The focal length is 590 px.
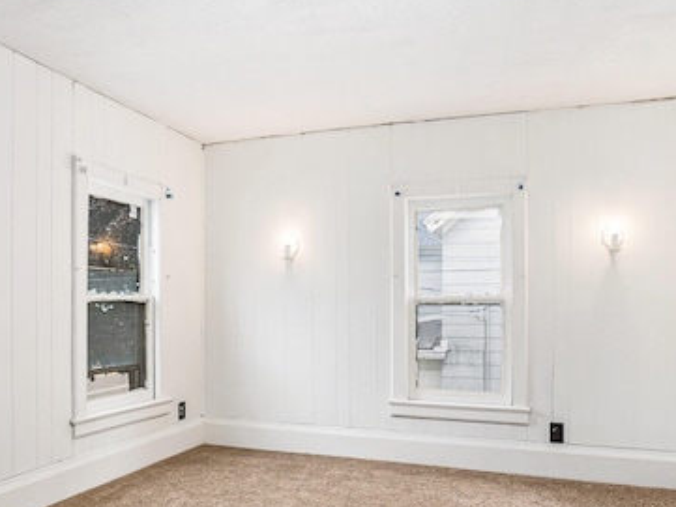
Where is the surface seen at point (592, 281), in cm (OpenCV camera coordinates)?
(172, 20, 405)

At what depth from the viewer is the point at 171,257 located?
4536 millimetres

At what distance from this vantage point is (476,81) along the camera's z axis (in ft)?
12.2

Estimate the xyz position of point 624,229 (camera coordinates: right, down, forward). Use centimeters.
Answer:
(190, -15, 402)

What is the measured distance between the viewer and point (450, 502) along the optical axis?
341 cm

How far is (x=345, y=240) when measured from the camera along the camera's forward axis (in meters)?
4.61

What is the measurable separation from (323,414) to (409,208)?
5.65 feet

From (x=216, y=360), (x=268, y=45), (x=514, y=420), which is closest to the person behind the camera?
(x=268, y=45)

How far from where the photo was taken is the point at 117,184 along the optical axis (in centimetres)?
398

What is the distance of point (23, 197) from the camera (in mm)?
3252

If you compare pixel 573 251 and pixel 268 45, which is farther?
pixel 573 251

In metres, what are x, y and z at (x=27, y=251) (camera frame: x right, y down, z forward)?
(-1.73, 0.00, 3.25)

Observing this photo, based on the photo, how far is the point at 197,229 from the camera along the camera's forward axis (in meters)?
4.90

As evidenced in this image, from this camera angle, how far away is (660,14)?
291 centimetres

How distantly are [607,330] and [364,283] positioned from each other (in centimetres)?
172

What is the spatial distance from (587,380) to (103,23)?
3606 millimetres

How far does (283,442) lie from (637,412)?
2546 mm

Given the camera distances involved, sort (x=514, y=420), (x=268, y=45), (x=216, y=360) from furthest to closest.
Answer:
1. (x=216, y=360)
2. (x=514, y=420)
3. (x=268, y=45)

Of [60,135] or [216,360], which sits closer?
[60,135]

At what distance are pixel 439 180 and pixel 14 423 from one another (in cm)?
317

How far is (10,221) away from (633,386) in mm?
3940

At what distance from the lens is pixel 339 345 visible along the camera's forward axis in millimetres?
4553

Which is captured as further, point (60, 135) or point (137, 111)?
point (137, 111)
